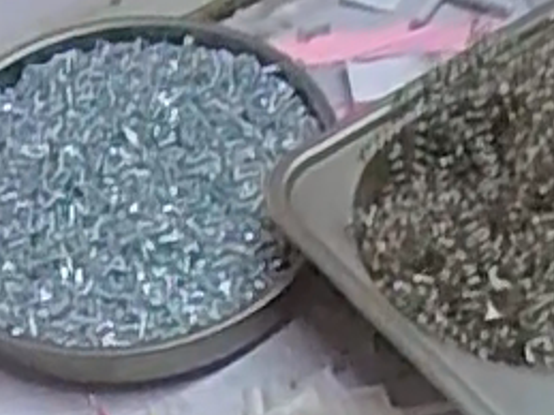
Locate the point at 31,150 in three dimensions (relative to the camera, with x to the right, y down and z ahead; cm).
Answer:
(-7.8, -1.8, 39.3)

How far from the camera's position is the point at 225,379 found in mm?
359

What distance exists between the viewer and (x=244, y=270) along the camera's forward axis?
1.176 feet

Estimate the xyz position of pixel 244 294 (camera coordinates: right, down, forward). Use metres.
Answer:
(-0.009, 0.025, 0.357)

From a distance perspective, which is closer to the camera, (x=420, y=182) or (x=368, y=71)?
(x=420, y=182)

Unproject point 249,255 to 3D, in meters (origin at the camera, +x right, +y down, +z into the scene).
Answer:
(-0.008, 0.014, 0.360)

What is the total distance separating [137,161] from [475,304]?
0.121 m

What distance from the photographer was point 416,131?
36.1 centimetres

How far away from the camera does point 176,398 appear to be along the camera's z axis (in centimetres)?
35.8

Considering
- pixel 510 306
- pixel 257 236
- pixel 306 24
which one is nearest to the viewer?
pixel 510 306

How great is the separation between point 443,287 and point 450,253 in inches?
0.42

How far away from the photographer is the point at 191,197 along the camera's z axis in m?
0.381

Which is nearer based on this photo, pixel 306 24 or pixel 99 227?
pixel 99 227

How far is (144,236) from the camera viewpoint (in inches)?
14.63

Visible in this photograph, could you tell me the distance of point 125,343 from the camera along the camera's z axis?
0.353 m

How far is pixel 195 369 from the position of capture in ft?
1.178

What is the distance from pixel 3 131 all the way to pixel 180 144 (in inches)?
2.28

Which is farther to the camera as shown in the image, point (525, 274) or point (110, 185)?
point (110, 185)

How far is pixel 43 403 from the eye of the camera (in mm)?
360

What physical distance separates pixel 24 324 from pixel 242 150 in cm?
8.8

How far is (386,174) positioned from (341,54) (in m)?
0.095

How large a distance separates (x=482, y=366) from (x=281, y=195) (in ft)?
0.248

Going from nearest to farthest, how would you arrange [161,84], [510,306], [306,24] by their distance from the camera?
[510,306] < [161,84] < [306,24]
